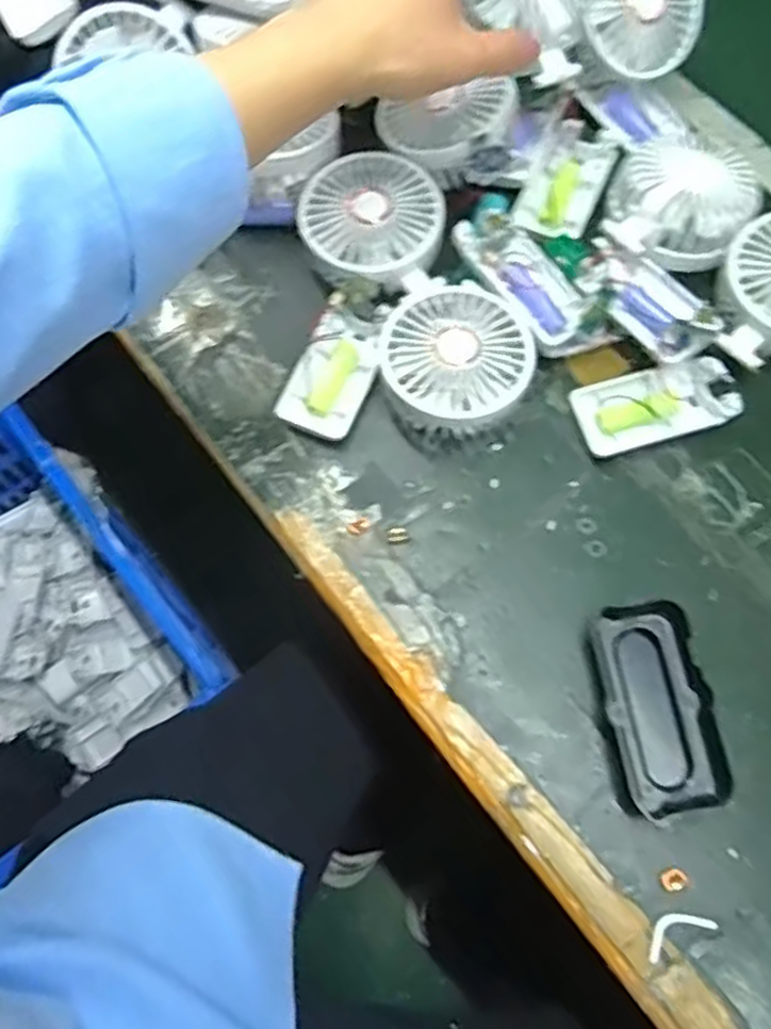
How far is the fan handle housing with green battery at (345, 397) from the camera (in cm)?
49.1
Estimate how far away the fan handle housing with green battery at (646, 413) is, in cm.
47.6
